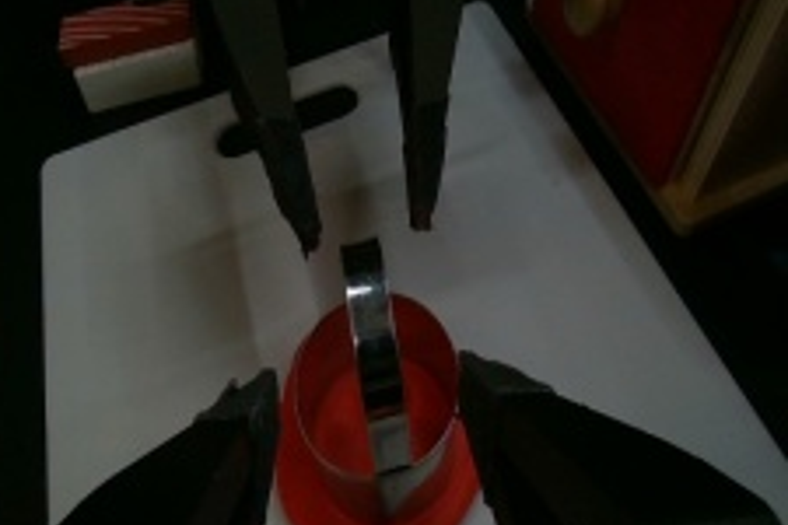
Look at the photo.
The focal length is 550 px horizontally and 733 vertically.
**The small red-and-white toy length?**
close to 6.9 centimetres

